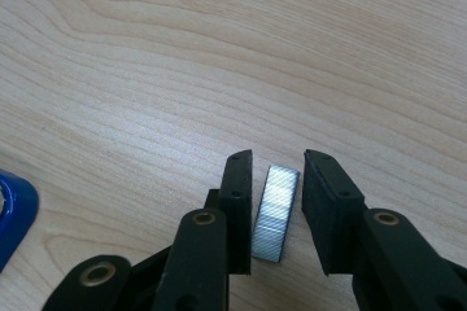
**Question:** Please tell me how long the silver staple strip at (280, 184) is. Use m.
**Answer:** 0.034 m or so.

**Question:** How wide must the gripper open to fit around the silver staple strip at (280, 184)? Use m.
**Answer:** Somewhere near 0.012 m.

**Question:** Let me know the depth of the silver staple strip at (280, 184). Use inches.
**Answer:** The depth is 4.3 in.

